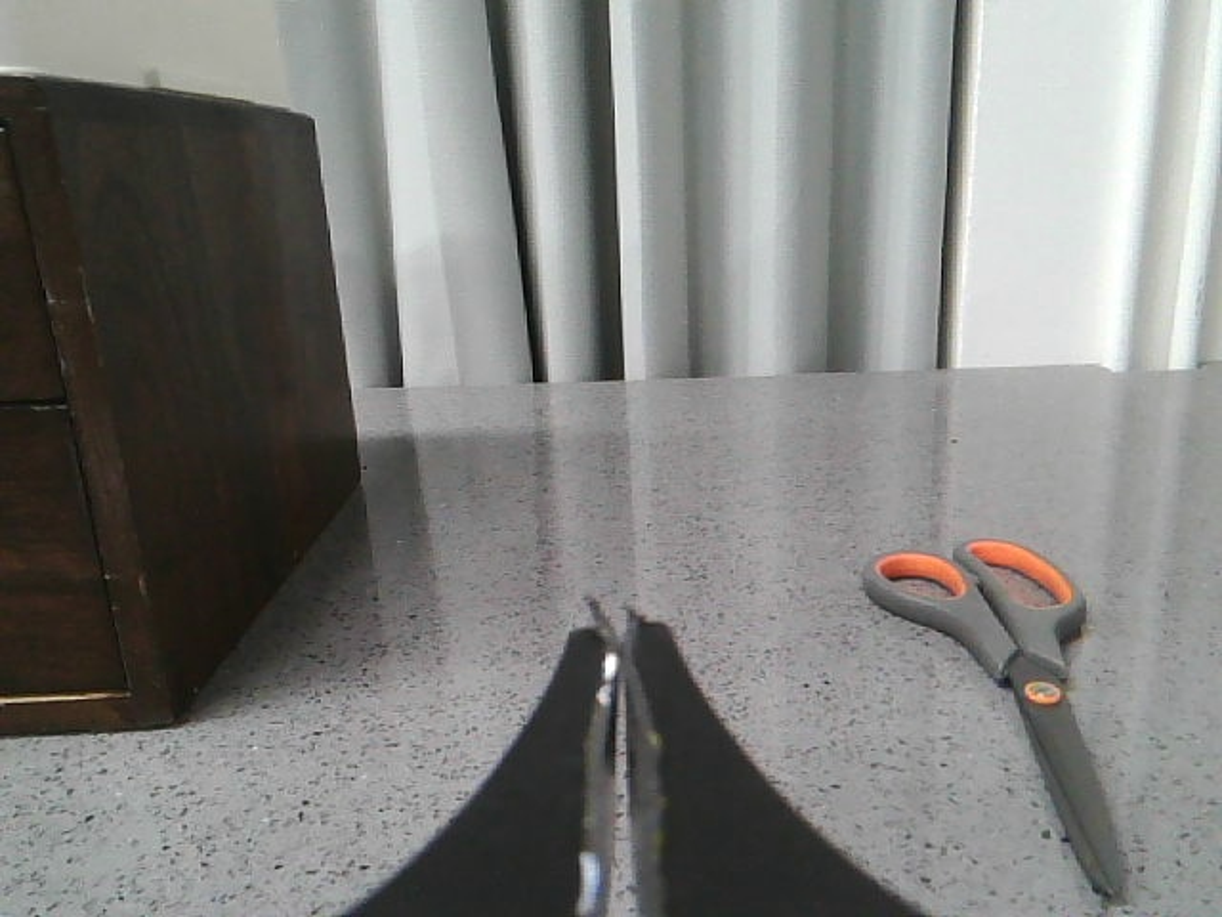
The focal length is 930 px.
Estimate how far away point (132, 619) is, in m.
0.303
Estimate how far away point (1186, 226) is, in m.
0.684
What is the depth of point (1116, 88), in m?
0.677
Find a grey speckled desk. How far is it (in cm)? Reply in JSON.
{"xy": [764, 497], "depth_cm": 49.9}
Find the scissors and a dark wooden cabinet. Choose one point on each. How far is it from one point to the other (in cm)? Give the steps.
Scissors: pixel (1012, 669), depth ≈ 31.6 cm
Dark wooden cabinet: pixel (174, 383), depth ≈ 32.3 cm
Gap across the image ≈ 30.1 cm
Depth gap = 32.3 - 31.6 = 0.7 cm
Distance = √(gap across the image² + depth gap²) = √(30.1² + 0.7²) = 30.1 cm
